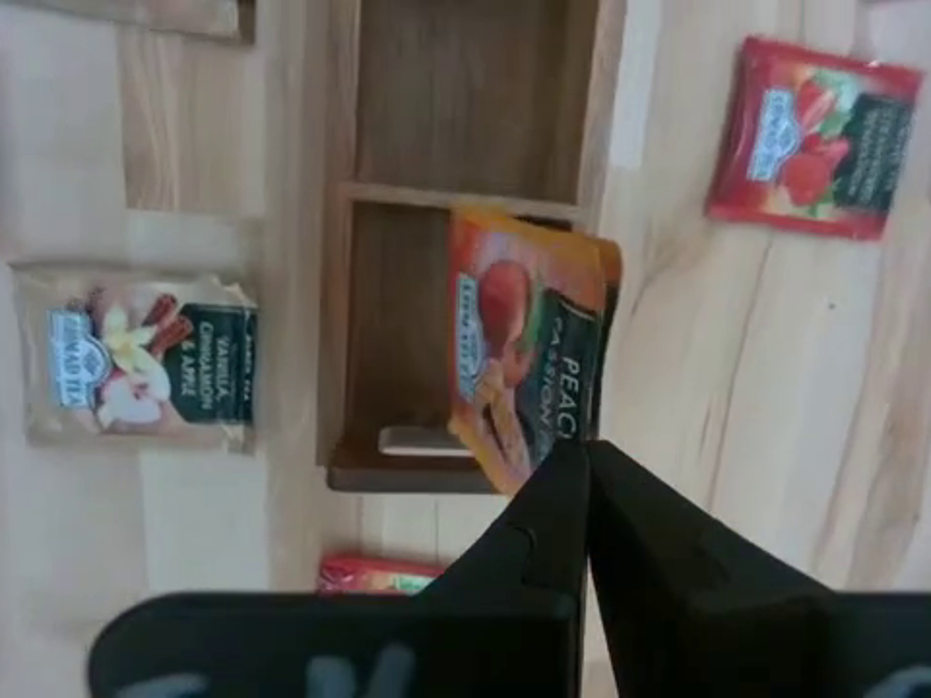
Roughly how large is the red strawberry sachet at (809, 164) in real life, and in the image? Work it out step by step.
Real size ≈ 6.5 cm
Edges: (795, 230), (833, 55)
Size in pixels = √((833 - 795)² + (230 - 55)²) = 179 px
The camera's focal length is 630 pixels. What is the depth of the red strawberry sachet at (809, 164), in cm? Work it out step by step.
Depth = focal length · real size / size in pixels = 630 · 6.5 / 179 = 22.9 cm
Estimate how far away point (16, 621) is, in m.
0.232
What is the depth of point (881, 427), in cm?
28.2
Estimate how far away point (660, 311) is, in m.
0.248
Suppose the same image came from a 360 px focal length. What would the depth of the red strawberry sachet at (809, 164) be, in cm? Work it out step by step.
Depth = focal length · real size / size in pixels = 360 · 6.5 / 179 = 13.1 cm
